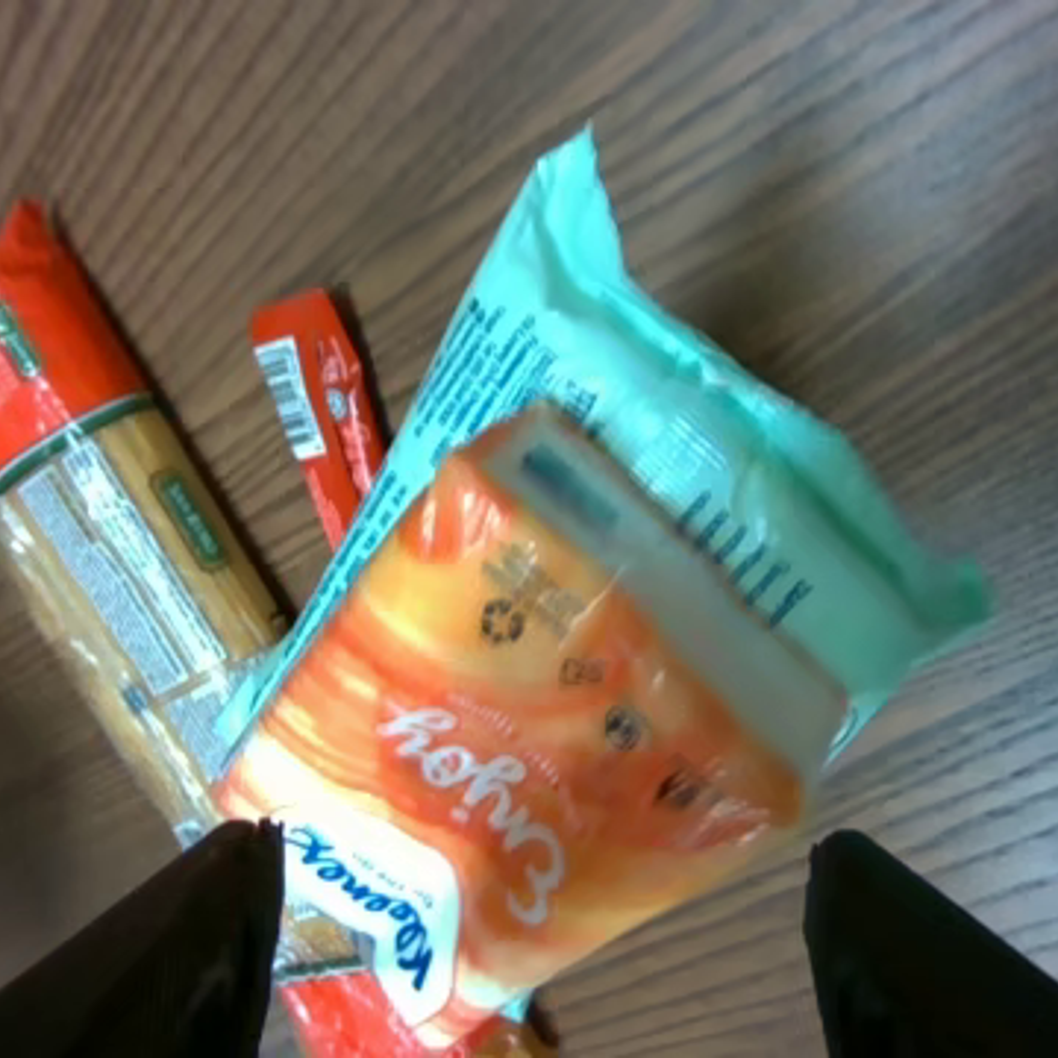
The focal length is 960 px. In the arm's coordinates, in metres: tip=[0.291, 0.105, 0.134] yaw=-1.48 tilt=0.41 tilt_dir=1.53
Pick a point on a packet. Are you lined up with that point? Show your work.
Packet: at (13, 383)
Going straight down, the gripper lands at: (585, 817)
Offset right in the image ≈ -0.218 m
Offset up in the image ≈ 0.005 m
Image right, in the arm's axes = (cos(yaw), sin(yaw)) = (cos(-1.48), sin(-1.48)) = (0.091, -0.996)
Image up, in the arm's axes = (-sin(yaw), cos(yaw)) = (0.996, 0.091)
Move = offset right · image right + offset up · image up = -0.218 · (0.091, -0.996) + 0.005 · (0.996, 0.091) = (-0.015, 0.218) m
Target = tip + move = (0.291, 0.105) + (-0.015, 0.218) = (0.276, 0.323) m
Length of the move = √((-0.015)² + 0.218²) = 0.219 m
Lined up (within 0.02 m)? 0.219 ≥ 0.02, so no
